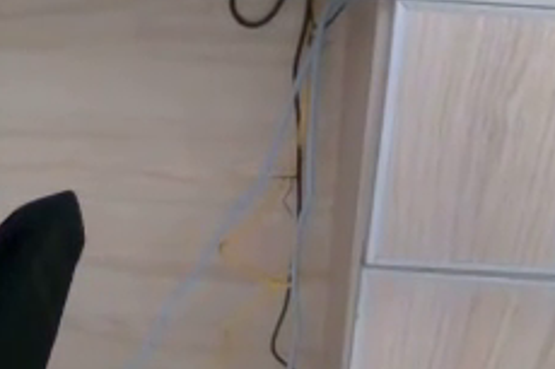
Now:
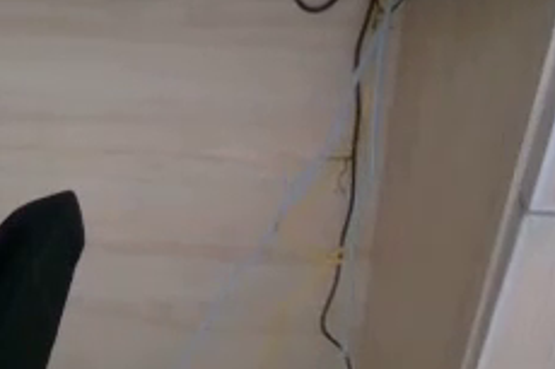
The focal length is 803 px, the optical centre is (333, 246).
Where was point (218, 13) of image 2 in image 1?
[154, 27]
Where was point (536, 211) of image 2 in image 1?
[373, 264]
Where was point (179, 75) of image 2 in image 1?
[118, 90]
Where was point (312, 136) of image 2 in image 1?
[258, 153]
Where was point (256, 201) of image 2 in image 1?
[206, 219]
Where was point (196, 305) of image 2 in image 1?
[151, 322]
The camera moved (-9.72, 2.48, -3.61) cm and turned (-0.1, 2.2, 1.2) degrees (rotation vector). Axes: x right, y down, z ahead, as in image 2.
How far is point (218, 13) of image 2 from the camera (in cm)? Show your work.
In image 1: (154, 27)
Lens distortion: small
Without the rotation = (154, 27) rotated by (0.1, -2.2, -1.2) degrees = (117, 28)
Disparity in x = 117 − 218 = -101 px
Pixels from centre = 117 − 333 = -216 px
Depth = (focal length × move right − pixels from centre × move ahead) ÷ disparity = (803 × (-9.72) − (-216) × (-3.61)) ÷ (-101) = (-7805.16 − 779.76) ÷ (-101) = -8584.92 ÷ (-101) = 85.0 cm
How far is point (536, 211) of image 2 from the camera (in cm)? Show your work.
In image 1: (373, 264)
Lens distortion: small
Without the rotation = (373, 264) rotated by (0.1, -2.2, -1.2) degrees = (342, 262)
Disparity in x = 342 − 536 = -194 px
Pixels from centre = 342 − 333 = 9 px
Depth = (focal length × move right − pixels from centre × move ahead) ÷ disparity = (803 × (-9.72) − 9 × (-3.61)) ÷ (-194) = (-7805.16 − (-32.49)) ÷ (-194) = -7772.67 ÷ (-194) = 40.1 cm
